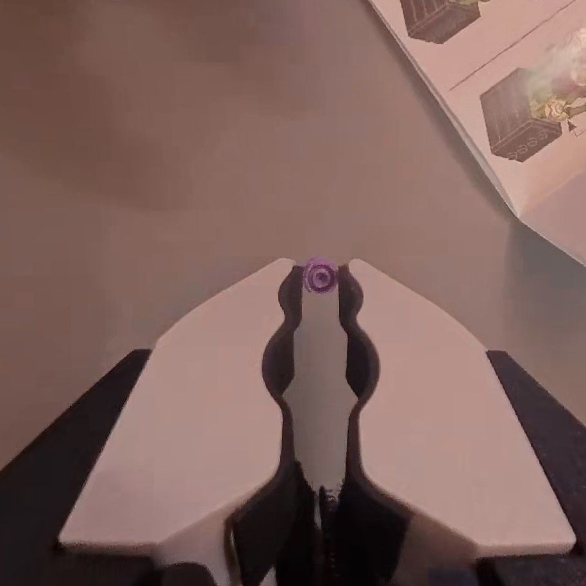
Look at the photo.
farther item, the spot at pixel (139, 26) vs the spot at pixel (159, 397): The spot at pixel (139, 26)
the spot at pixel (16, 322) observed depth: 18.0 cm
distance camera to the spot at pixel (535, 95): 16.2 cm
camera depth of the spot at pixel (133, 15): 17.2 cm
